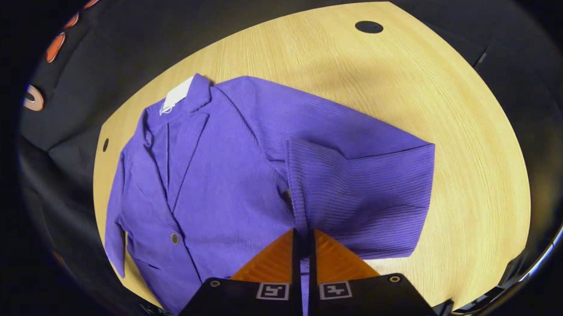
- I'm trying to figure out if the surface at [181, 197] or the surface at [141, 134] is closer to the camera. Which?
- the surface at [181, 197]
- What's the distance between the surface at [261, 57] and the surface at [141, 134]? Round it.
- about 12 inches
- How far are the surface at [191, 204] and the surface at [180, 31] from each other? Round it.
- about 16 inches
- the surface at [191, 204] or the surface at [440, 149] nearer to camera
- the surface at [440, 149]
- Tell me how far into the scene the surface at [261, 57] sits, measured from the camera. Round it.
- about 12 inches
